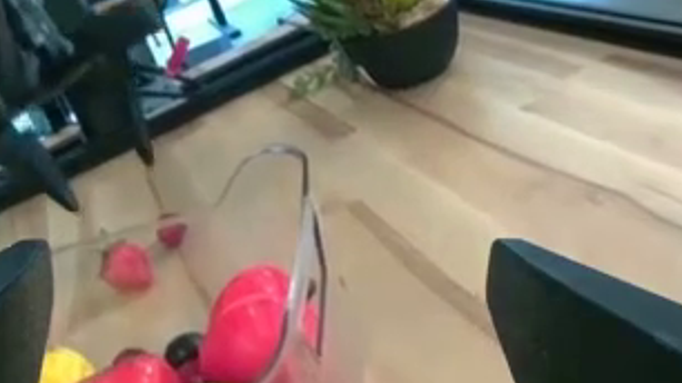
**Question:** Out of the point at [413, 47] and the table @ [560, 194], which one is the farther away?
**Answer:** Probably the point at [413, 47].

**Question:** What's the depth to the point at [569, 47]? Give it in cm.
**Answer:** 58.3 cm.

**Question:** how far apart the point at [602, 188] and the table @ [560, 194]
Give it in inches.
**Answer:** Roughly 0.8 in in a straight line.

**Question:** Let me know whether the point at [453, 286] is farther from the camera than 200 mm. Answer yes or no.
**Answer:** yes

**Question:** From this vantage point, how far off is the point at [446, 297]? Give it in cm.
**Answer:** 37.7 cm.

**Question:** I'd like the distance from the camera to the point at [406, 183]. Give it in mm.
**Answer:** Looks like 486 mm.

